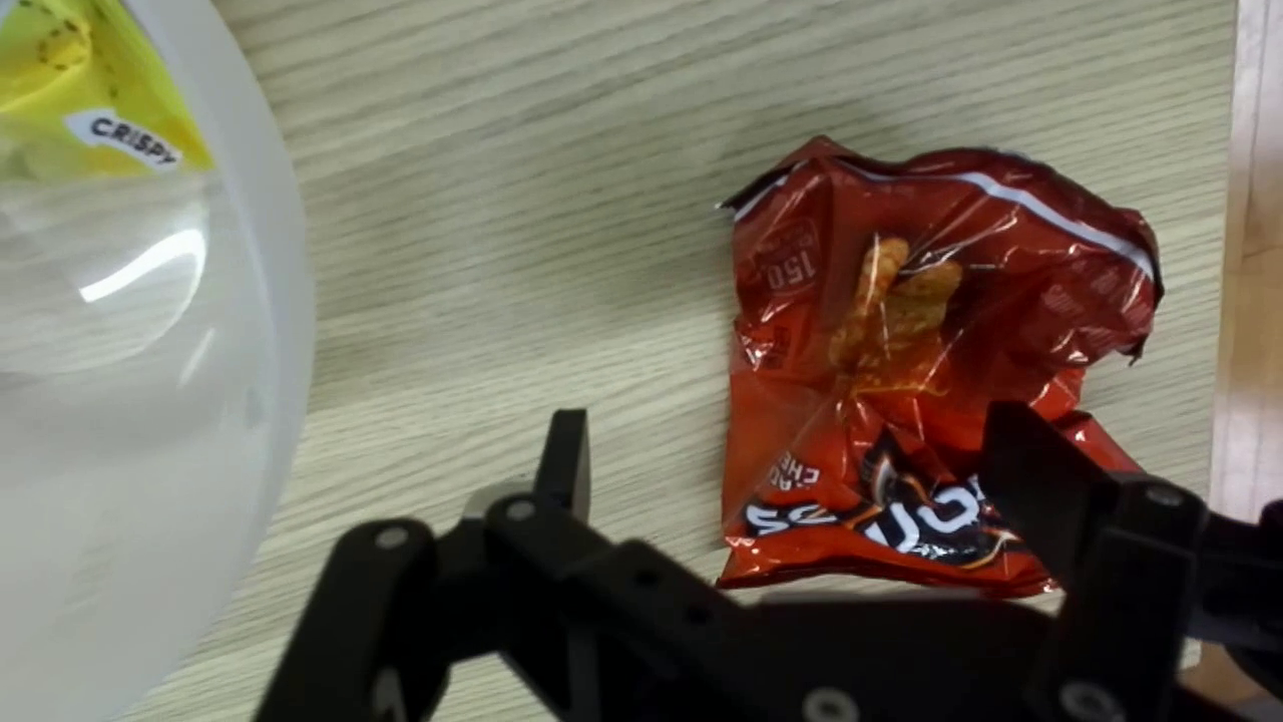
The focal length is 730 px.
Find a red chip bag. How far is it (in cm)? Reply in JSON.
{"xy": [893, 341], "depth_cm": 18.1}
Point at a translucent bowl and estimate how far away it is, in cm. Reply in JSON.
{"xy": [100, 500], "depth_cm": 21.3}
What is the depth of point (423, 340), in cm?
21.2
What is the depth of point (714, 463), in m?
0.238
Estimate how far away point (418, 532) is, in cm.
11.0
